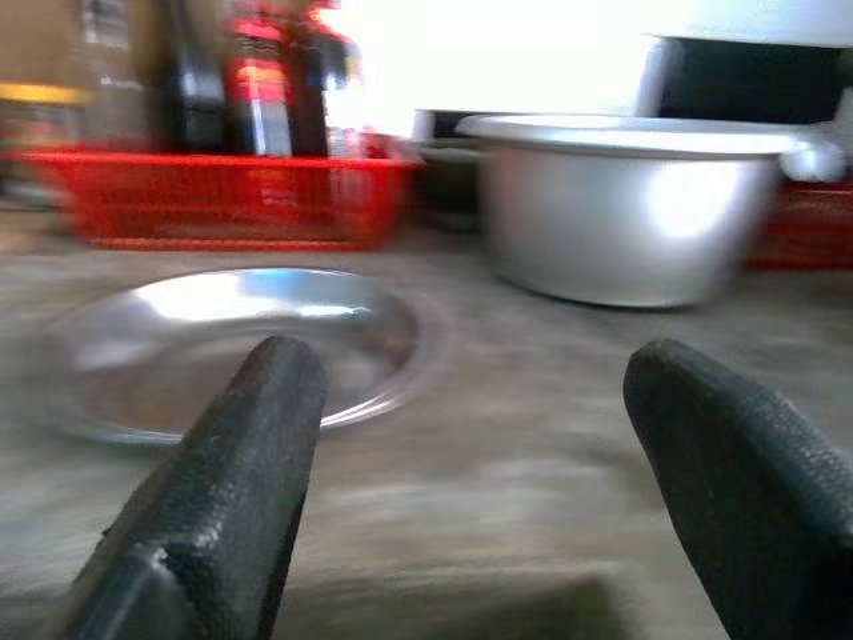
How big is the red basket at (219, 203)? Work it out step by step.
Actual size: about 27.5 cm
Opposite edges: (68, 198), (397, 209)
Size in the image = sqrt((397 - 68)^2 + (209 - 198)^2) = 329 px
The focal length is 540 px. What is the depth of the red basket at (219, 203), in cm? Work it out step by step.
Depth = focal length * actual size / size in the image = 540 * 27.5 / 329 = 45.1 cm
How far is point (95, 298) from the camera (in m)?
0.38
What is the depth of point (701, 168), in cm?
32.7
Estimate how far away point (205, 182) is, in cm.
45.5
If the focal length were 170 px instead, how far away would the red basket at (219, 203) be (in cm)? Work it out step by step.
Depth = focal length * actual size / size in the image = 170 * 27.5 / 329 = 14.2 cm
